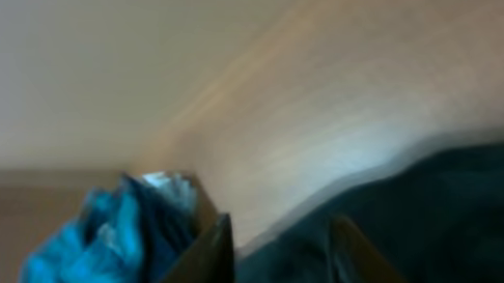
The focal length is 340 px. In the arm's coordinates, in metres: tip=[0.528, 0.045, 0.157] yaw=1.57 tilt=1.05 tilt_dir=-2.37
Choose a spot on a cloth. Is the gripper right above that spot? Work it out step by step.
Cloth: at (495, 220)
Where the gripper would land: (498, 209)
Gap right in the image ≈ -0.002 m
Gap up in the image ≈ -0.006 m
Image right, in the arm's axes = (cos(yaw), sin(yaw)) = (cos(1.57), sin(1.57)) = (0.001, 1.000)
Image up, in the arm's axes = (-sin(yaw), cos(yaw)) = (-1.000, 0.001)
Move = gap right × image right + gap up × image up = -0.002 × (0.001, 1.000) + (-0.006) × (-1.000, 0.001) = (0.006, -0.002) m
Goal = tip + move = (0.528, 0.045) + (0.006, -0.002) = (0.534, 0.043) m
Distance to move = √(0.006² + (-0.002)²) = 0.006 m
Lined up (within 0.02 m)? 0.006 < 0.02, so yes
